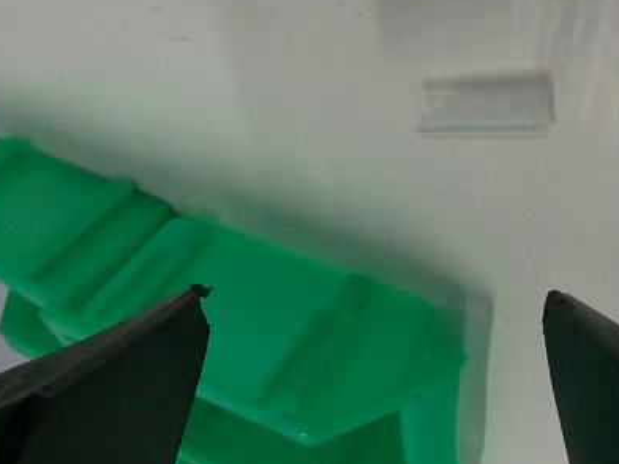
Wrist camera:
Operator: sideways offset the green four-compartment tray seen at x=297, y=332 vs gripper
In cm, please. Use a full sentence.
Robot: With respect to the gripper tips, the lateral displacement of the green four-compartment tray seen at x=297, y=332 is 3.5 cm to the left.
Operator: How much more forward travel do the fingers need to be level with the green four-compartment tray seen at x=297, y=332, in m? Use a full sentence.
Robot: Only counting the approach direction, the green four-compartment tray seen at x=297, y=332 is forward of the fingertip plane by 0.048 m.
